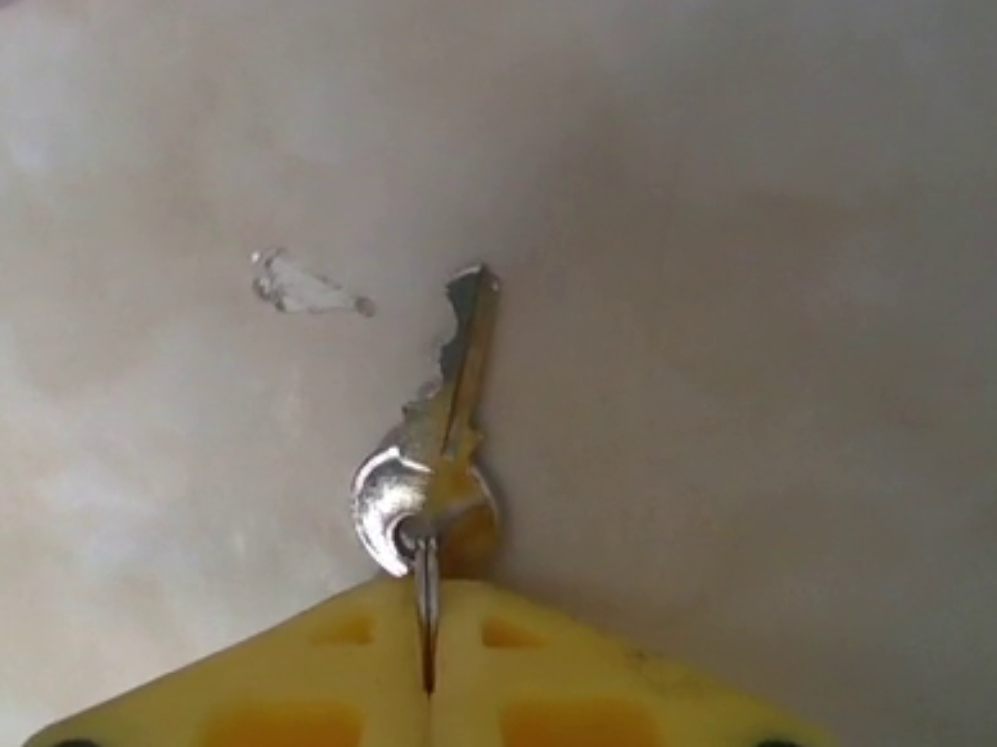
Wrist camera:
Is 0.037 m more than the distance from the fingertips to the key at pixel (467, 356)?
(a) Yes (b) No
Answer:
a
